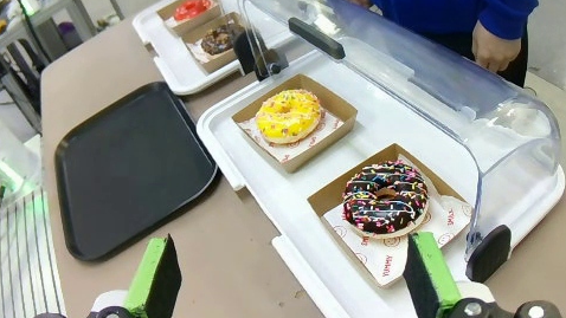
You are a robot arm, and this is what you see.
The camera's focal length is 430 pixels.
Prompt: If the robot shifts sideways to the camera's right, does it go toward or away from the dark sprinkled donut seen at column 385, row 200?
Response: Toward

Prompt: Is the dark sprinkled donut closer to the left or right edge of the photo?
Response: Right

